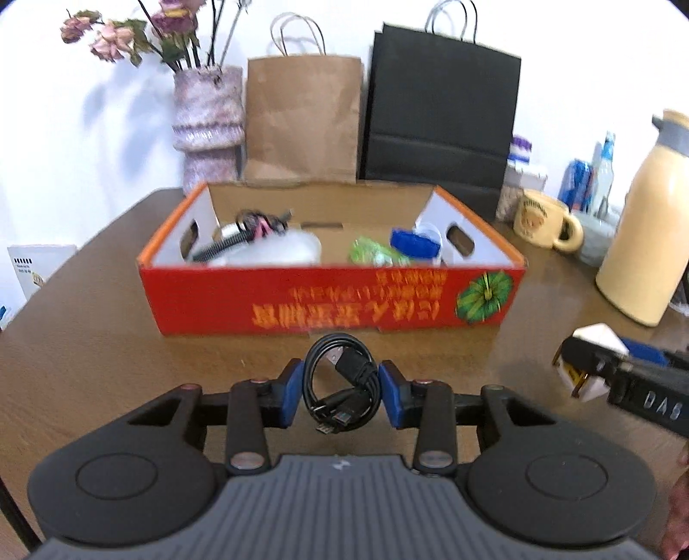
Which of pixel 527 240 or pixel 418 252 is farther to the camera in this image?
pixel 527 240

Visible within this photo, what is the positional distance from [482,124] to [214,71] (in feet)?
1.482

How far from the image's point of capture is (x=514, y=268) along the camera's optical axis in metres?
0.256

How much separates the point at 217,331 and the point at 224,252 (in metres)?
0.082

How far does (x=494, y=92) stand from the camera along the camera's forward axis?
428 millimetres

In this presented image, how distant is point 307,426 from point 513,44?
0.751 metres

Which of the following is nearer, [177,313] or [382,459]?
[382,459]

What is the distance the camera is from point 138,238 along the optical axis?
0.393 meters

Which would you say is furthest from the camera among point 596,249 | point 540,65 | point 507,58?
point 540,65

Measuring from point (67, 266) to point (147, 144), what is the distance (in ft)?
1.247

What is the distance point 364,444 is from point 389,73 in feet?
1.646

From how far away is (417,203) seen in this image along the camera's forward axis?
0.450 metres

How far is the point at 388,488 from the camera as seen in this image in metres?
0.051

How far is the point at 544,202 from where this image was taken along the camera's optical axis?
1.652 ft

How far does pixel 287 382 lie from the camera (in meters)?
0.108

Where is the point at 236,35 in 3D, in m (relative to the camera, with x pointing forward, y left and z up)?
(0.451, 0.205, 0.484)

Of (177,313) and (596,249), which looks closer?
(177,313)

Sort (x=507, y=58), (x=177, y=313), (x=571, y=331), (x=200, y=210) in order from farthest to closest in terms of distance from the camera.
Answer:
(x=507, y=58) → (x=200, y=210) → (x=571, y=331) → (x=177, y=313)

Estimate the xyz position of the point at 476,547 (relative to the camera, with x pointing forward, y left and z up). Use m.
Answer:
(0.034, -0.021, -0.040)

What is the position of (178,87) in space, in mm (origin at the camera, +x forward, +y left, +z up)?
(409, 276, 335)

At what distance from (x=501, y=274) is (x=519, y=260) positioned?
0.031 m

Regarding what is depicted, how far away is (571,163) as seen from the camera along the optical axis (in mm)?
585

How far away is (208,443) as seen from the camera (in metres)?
0.171
